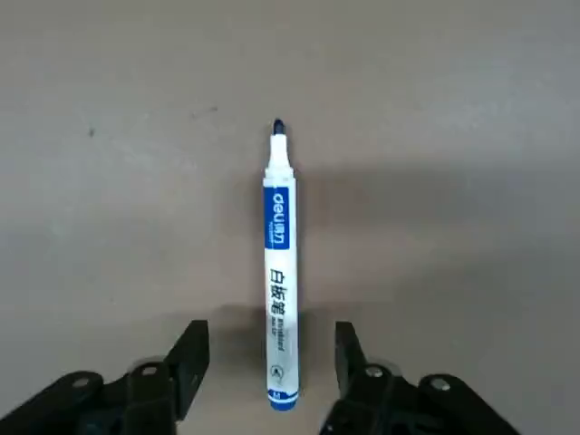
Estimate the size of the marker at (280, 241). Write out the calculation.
True size ≈ 13.6 cm
Opposite edges: (278, 120), (283, 410)
Size in pixels = sqrt((283 - 278)^2 + (410 - 120)^2) = 290 px
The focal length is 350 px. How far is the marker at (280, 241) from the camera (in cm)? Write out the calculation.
Depth = focal length * true size / size in pixels = 350 * 13.6 / 290 = 16.4 cm
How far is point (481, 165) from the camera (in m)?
0.168
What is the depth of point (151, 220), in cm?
16.8
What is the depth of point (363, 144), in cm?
16.6
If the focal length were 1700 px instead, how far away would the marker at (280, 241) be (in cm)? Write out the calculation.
Depth = focal length * true size / size in pixels = 1700 * 13.6 / 290 = 79.7 cm
